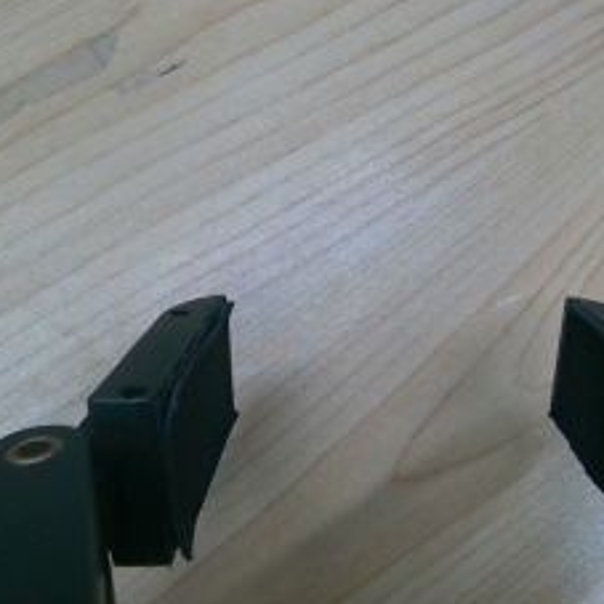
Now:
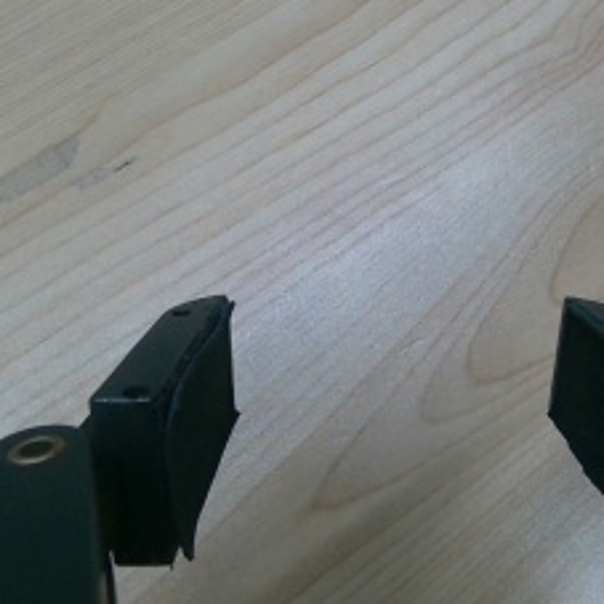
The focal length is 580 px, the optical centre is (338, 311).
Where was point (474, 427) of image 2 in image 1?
hidden
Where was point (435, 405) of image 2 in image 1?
[533, 370]
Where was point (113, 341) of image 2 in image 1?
[158, 274]
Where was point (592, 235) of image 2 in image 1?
out of view
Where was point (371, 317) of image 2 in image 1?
[460, 264]
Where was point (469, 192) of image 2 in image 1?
[576, 126]
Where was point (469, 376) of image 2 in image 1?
hidden
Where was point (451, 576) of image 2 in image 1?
[548, 565]
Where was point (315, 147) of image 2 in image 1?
[396, 62]
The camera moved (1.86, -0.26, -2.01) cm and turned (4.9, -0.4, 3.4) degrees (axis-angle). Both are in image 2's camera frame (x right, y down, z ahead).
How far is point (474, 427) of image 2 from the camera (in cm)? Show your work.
Match in image 1: hidden, so can't triangulate
Estimated depth ≈ 13.4 cm
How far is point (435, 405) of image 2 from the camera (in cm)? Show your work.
Match in image 1: (533, 370)
Lens distortion: small
Without the rotation = (533, 370) rotated by (-4.9, 0.4, -3.4) degrees = (545, 409)
Shift in x = 545 − 435 = 110 px
Pixels from centre = 545 − 338 = 207 px
Depth = (focal length × move right − pixels from centre × move ahead) ÷ shift = (580 × 1.86 − 207 × (-2.01)) ÷ 110 = (1078.8 − (-416.07)) ÷ 110 = 1494.87 ÷ 110 = 13.6 cm
